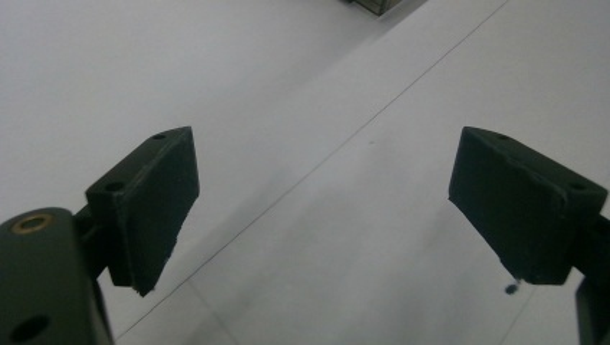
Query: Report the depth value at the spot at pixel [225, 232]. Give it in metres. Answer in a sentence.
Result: The spot at pixel [225, 232] sits 0.124 m from the camera.
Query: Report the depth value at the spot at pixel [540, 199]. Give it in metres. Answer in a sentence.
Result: The spot at pixel [540, 199] sits 0.068 m from the camera.
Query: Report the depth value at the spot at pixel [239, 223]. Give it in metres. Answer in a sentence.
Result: The spot at pixel [239, 223] sits 0.126 m from the camera.
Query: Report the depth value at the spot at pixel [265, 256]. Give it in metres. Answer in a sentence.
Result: The spot at pixel [265, 256] sits 0.121 m from the camera.
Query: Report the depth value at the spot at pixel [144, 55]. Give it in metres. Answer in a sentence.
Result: The spot at pixel [144, 55] sits 0.163 m from the camera.
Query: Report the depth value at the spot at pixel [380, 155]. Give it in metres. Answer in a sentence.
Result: The spot at pixel [380, 155] sits 0.141 m from the camera.
